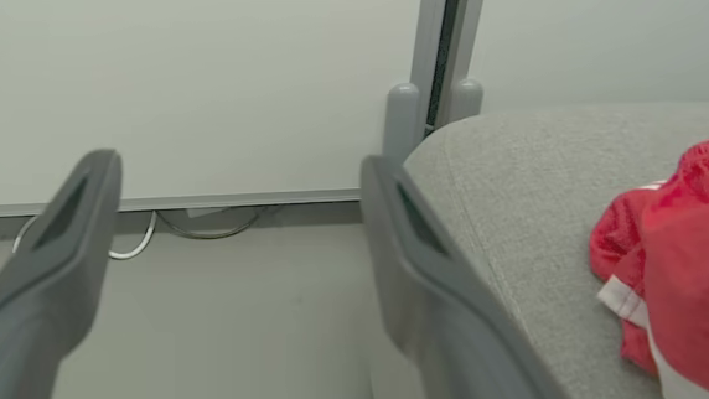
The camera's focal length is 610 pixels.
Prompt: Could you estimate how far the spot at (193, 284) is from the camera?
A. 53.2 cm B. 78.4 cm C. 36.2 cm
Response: B. 78.4 cm

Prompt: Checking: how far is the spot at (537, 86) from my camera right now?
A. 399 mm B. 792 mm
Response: B. 792 mm

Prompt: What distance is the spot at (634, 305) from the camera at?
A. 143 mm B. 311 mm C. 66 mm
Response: B. 311 mm

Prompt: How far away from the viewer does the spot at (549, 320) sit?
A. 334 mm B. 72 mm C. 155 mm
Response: A. 334 mm

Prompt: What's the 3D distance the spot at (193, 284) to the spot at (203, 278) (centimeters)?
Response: 1.6 cm

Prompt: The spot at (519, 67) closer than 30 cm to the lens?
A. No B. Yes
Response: A. No

